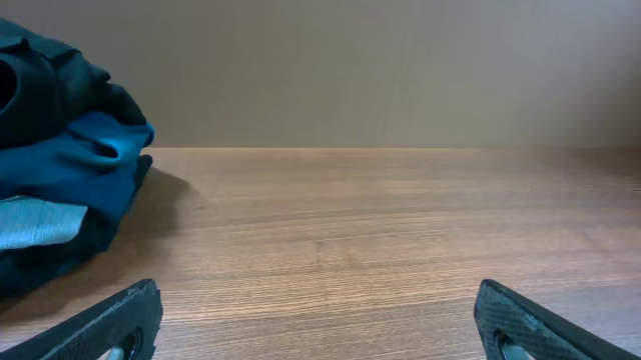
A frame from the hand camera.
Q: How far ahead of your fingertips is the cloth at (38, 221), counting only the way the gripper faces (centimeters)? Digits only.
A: 15.7
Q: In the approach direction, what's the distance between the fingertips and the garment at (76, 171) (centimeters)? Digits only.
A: 20.2
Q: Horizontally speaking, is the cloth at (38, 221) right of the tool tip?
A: no
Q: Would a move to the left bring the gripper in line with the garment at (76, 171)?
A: yes
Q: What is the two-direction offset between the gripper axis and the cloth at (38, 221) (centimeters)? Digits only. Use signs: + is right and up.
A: (-23.8, -7.8)
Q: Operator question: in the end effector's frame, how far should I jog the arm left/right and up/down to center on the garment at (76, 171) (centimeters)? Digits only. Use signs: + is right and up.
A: (-22.8, -5.2)
